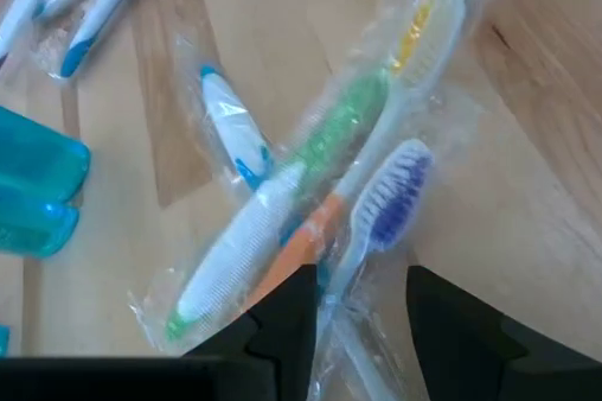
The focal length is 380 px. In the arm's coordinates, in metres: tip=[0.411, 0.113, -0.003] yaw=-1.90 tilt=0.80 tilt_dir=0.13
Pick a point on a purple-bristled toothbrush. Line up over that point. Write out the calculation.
Purple-bristled toothbrush: at (388, 207)
Where the gripper would land: (371, 284)
Gap right in the picture ~ 0.007 m
Gap up in the picture ~ 0.022 m
Picture right, in the arm's axes = (cos(yaw), sin(yaw)) = (cos(-1.90), sin(-1.90)) = (-0.323, -0.946)
Picture up, in the arm's axes = (-sin(yaw), cos(yaw)) = (0.946, -0.323)
Move = gap right * picture right + gap up * picture up = 0.007 * (-0.323, -0.946) + 0.022 * (0.946, -0.323) = (0.019, -0.014) m
Target = tip + move = (0.411, 0.113) + (0.019, -0.014) = (0.430, 0.099) m
Distance to move = sqrt(0.019**2 + (-0.014)**2) = 0.024 m
Lined up before the move (within 0.02 m)? 0.024 >= 0.02, so no
